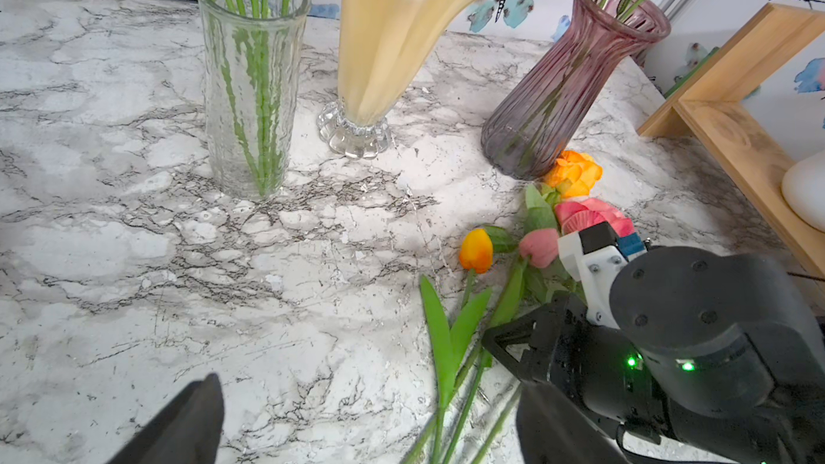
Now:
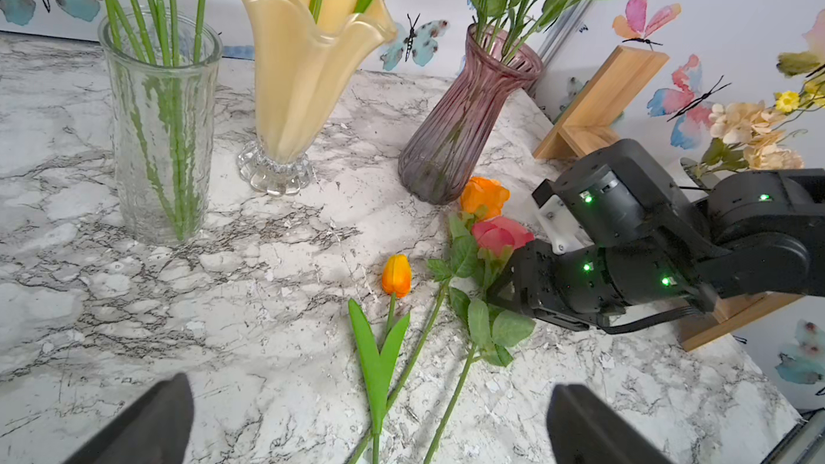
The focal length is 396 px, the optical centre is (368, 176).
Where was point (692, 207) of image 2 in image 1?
moved
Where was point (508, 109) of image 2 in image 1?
[613, 77]
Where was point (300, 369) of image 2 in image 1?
[370, 334]
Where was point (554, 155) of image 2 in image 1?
[664, 133]
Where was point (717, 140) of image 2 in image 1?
out of view
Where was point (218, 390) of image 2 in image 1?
[292, 343]
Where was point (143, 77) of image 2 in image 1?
[233, 30]
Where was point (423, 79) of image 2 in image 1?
[514, 42]
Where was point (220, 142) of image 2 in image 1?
[302, 101]
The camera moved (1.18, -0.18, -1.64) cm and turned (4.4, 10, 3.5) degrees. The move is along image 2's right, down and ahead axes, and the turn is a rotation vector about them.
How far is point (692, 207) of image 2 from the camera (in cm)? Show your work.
In image 1: it moved, so can't triangulate
Depth: about 27.9 cm
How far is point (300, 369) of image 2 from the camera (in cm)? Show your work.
In image 1: (370, 334)
Lens distortion: small, but non-square pixels can throw off triangulation
Depth: about 35.9 cm
